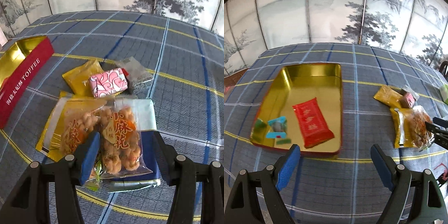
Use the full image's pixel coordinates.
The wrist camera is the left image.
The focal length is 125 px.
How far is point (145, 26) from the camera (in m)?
0.330
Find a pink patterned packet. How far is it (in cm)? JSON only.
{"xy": [109, 83], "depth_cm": 16.0}
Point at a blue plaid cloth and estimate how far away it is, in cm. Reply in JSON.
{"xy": [188, 73], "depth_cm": 21.7}
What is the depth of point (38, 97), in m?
0.189
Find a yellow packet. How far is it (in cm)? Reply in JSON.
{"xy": [84, 78], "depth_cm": 18.5}
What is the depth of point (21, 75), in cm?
18.2
